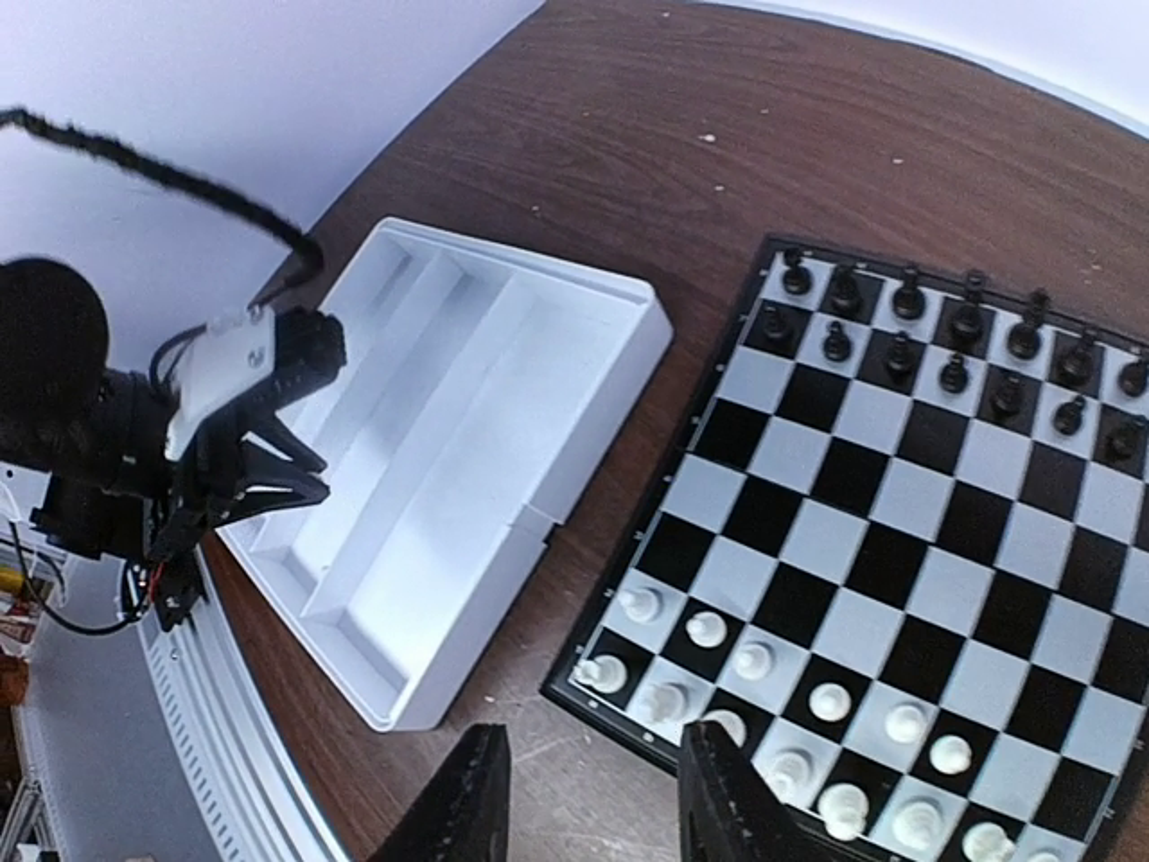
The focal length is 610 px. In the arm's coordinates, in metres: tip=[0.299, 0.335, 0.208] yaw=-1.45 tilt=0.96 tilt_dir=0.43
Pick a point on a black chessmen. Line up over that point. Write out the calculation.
Black chessmen: pixel (796, 279)
Spot straight below the gripper: (756, 725)
Error right in the image ≈ 0.051 m
Error up in the image ≈ 0.215 m
Image right, in the arm's axes = (cos(yaw), sin(yaw)) = (cos(-1.45), sin(-1.45)) = (0.121, -0.993)
Image up, in the arm's axes = (-sin(yaw), cos(yaw)) = (0.993, 0.121)
Move = error right · image right + error up · image up = 0.051 · (0.121, -0.993) + 0.215 · (0.993, 0.121) = (0.220, -0.025) m
New position = tip + move = (0.299, 0.335) + (0.220, -0.025) = (0.519, 0.310) m
Length of the move = √(0.220² + (-0.025)²) = 0.221 m
Lined up already (within 0.02 m)? 0.221 ≥ 0.02, so no
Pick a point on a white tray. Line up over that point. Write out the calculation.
White tray: pixel (499, 363)
Spot straight below the gripper: (756, 725)
Error right in the image ≈ -0.141 m
Error up in the image ≈ 0.225 m
Image right, in the arm's axes = (cos(yaw), sin(yaw)) = (cos(-1.45), sin(-1.45)) = (0.121, -0.993)
Image up, in the arm's axes = (-sin(yaw), cos(yaw)) = (0.993, 0.121)
Move = error right · image right + error up · image up = -0.141 · (0.121, -0.993) + 0.225 · (0.993, 0.121) = (0.206, 0.167) m
New position = tip + move = (0.299, 0.335) + (0.206, 0.167) = (0.505, 0.502) m
Length of the move = √(0.206² + 0.167²) = 0.265 m
Lined up already (within 0.02 m)? 0.265 ≥ 0.02, so no
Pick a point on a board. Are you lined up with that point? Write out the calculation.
Board: pixel (936, 552)
Spot straight below the gripper: (756, 725)
Error right in the image ≈ 0.088 m
Error up in the image ≈ 0.063 m
Image right, in the arm's axes = (cos(yaw), sin(yaw)) = (cos(-1.45), sin(-1.45)) = (0.121, -0.993)
Image up, in the arm's axes = (-sin(yaw), cos(yaw)) = (0.993, 0.121)
Move = error right · image right + error up · image up = 0.088 · (0.121, -0.993) + 0.063 · (0.993, 0.121) = (0.073, -0.080) m
New position = tip + move = (0.299, 0.335) + (0.073, -0.080) = (0.372, 0.255) m
Length of the move = √(0.073² + (-0.080)²) = 0.108 m
Lined up (within 0.02 m)? 0.108 ≥ 0.02, so no
